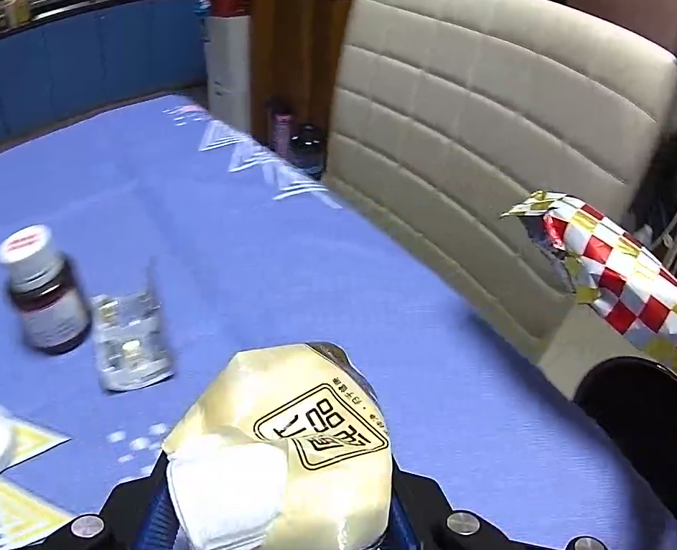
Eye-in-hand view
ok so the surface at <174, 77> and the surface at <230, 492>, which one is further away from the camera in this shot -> surface at <174, 77>
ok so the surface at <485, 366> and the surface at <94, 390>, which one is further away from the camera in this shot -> surface at <485, 366>
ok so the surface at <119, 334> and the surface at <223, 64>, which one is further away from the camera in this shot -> surface at <223, 64>
